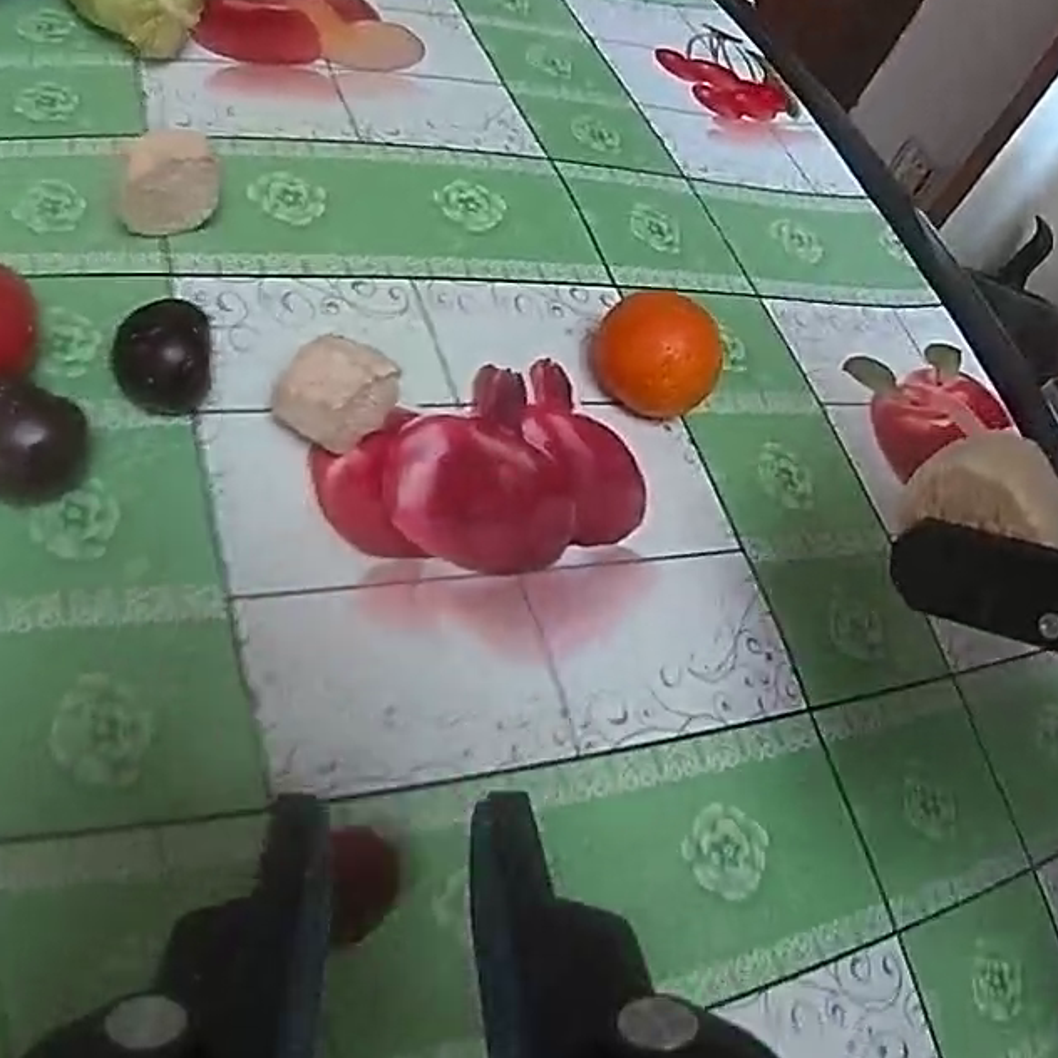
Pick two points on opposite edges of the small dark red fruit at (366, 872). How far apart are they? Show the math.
Physical span ≈ 2.2 cm
Edge pixels: (366, 827), (366, 938)
Apparent span = 938 - 827 = 111 px
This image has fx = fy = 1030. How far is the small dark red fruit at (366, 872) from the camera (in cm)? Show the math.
Depth = focal length · physical span / apparent span = 1030 · 2.2 / 111 = 20.4 cm
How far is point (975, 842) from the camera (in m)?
0.232
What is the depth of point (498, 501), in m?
0.247
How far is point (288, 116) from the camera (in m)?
0.305
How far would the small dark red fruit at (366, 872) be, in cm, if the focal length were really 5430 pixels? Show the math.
Depth = focal length · physical span / apparent span = 5430 · 2.2 / 111 = 107.6 cm
